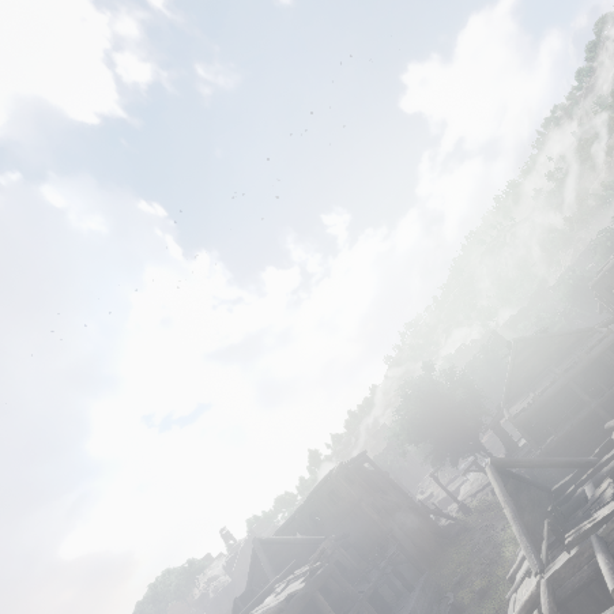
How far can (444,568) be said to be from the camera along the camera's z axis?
96.3 ft

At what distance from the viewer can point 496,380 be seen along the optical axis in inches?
2957

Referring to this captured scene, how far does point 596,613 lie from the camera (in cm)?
1212

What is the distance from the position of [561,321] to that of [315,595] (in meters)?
69.1

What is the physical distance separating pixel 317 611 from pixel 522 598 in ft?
40.7

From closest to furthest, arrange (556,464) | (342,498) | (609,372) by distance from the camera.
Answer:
(556,464)
(609,372)
(342,498)

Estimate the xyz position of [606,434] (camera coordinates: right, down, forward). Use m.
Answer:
(20.09, 8.59, 27.14)

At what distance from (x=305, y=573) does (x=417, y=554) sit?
13.3 metres

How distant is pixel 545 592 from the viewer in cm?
1242

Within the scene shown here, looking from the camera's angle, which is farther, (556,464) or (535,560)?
(556,464)

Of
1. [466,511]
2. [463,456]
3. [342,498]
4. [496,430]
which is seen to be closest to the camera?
[342,498]

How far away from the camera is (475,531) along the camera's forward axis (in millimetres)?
31870

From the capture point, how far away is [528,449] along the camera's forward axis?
29.1 m

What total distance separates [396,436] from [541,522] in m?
24.0

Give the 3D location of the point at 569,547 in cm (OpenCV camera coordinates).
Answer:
(820, 750, 1275)

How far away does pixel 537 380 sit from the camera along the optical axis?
97.7ft

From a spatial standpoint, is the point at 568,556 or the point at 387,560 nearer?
the point at 568,556

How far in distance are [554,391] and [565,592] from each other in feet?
56.8

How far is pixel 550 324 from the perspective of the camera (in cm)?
7445

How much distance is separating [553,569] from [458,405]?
101ft

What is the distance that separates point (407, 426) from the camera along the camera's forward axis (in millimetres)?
41249

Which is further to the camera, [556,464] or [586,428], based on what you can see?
[586,428]

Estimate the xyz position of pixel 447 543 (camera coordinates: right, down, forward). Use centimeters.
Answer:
(1142, 1902, 3392)
